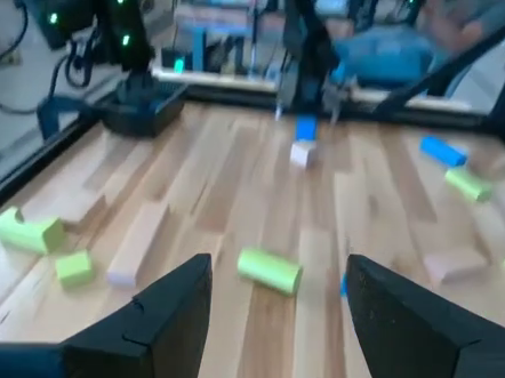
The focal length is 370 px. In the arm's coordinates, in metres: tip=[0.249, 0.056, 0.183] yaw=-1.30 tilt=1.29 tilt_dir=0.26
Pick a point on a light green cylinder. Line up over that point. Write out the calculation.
Light green cylinder: pixel (263, 267)
Where the gripper would land: below the picture
Gap right in the picture ≈ 0.008 m
Gap up in the picture ≈ 0.187 m
Picture right, in the arm's axes = (cos(yaw), sin(yaw)) = (cos(-1.30), sin(-1.30)) = (0.267, -0.964)
Picture up, in the arm's axes = (-sin(yaw), cos(yaw)) = (0.964, 0.267)
Move = gap right × picture right + gap up × picture up = 0.008 × (0.267, -0.964) + 0.187 × (0.964, 0.267) = (0.182, 0.042) m
Target = tip + move = (0.249, 0.056) + (0.182, 0.042) = (0.431, 0.098) m
Length of the move = √(0.182² + 0.042²) = 0.187 m
Lined up before moving (within 0.02 m)? 0.187 ≥ 0.02, so no
